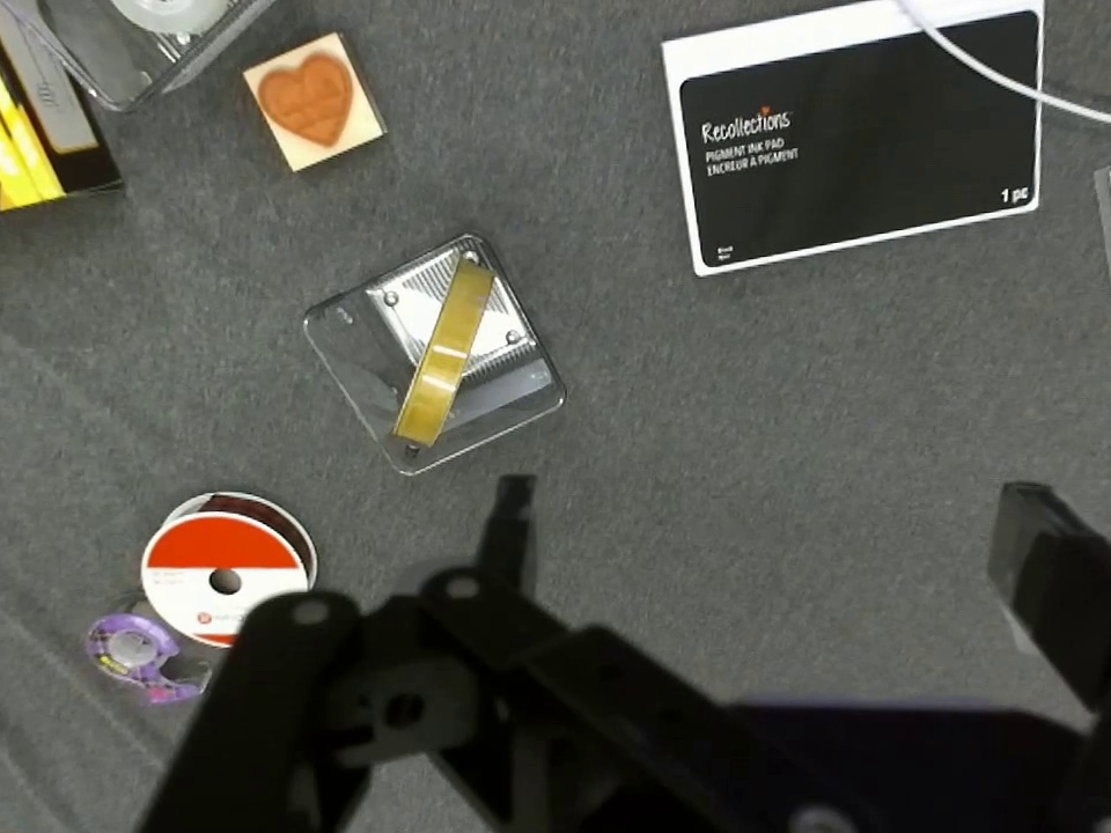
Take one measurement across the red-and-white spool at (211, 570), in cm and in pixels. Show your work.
Real size ≈ 10.3 cm
Endpoints: (156, 610), (289, 515)
Size in pixels = √((289 - 156)² + (610 - 515)²) = 163 px
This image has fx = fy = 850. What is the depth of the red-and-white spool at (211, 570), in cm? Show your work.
Distance = focal length · real size / size in pixels = 850 · 10.3 / 163 = 53.7 cm
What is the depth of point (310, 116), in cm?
42.6
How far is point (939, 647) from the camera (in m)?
0.605
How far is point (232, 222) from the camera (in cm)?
46.7
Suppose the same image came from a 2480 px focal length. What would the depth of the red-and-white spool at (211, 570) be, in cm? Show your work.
Distance = focal length · real size / size in pixels = 2480 · 10.3 / 163 = 156.7 cm
